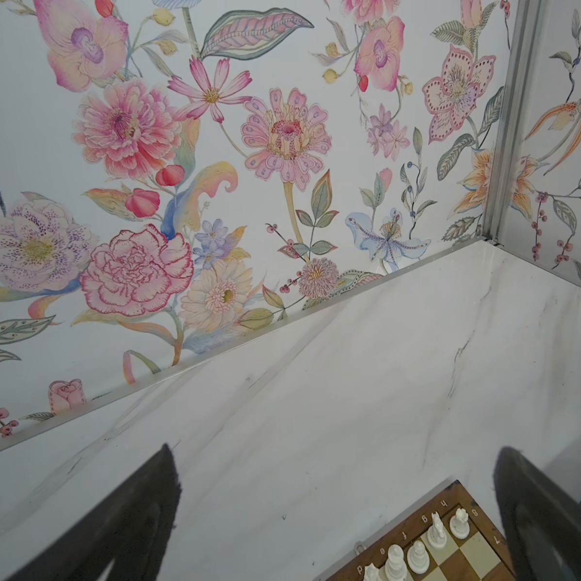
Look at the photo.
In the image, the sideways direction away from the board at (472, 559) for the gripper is left.
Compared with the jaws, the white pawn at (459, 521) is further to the right in the image.
